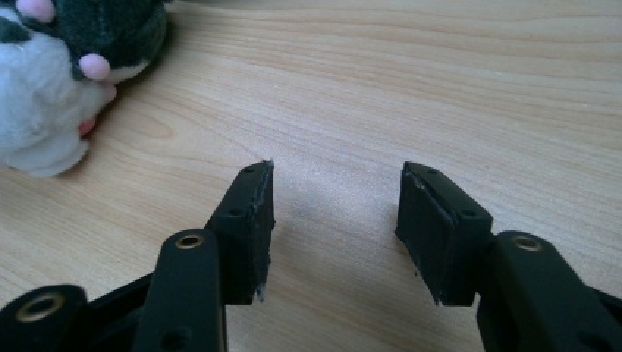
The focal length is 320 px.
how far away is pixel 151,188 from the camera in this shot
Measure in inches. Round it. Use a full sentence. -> Pixel 151,188 appears at a camera distance of 5 inches.
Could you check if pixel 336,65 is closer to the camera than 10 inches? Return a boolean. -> true
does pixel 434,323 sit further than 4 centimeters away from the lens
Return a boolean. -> true
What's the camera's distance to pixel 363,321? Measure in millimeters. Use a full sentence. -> Measured from the camera, pixel 363,321 is 97 millimeters away.
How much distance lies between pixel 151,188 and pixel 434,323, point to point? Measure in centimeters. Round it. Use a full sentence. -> The 3D distance between pixel 151,188 and pixel 434,323 comes to 11 centimeters.
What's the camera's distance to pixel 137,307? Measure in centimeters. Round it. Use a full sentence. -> Pixel 137,307 sits 6 centimeters from the camera.
